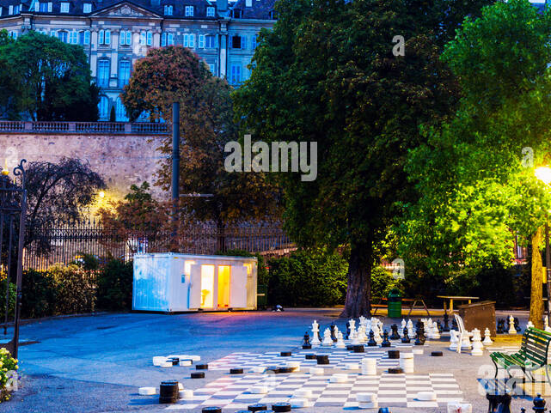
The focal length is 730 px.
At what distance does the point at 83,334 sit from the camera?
76.9 feet

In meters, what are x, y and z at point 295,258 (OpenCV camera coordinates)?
(1.06, 2.82, 39.04)

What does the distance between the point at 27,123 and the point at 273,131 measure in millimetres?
32732

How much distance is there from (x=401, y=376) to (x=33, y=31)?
64494 mm

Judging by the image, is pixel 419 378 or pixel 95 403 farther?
pixel 419 378

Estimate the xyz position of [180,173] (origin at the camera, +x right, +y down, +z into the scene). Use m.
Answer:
(-5.29, -1.86, 40.10)

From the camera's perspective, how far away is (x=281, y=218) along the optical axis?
3889cm

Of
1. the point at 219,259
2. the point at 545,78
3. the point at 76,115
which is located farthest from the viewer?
the point at 76,115

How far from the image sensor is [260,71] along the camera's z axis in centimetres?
2872

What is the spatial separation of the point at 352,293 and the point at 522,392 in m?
17.3

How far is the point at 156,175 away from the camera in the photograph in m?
53.8

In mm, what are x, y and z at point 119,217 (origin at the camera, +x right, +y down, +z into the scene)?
(-9371, 665, 43355)

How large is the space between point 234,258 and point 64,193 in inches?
514

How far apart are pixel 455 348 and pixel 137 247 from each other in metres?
21.6

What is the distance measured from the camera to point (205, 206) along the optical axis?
4020cm

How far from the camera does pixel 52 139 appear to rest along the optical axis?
5462 centimetres

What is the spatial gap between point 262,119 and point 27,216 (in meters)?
17.2

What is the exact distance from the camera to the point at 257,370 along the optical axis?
14.4 metres

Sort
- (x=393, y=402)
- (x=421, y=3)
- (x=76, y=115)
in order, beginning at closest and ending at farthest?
(x=393, y=402) → (x=421, y=3) → (x=76, y=115)

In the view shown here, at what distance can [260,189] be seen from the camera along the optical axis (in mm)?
39612

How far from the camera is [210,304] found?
3338cm

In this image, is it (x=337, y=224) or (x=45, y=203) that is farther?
(x=45, y=203)

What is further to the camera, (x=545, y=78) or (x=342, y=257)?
(x=342, y=257)
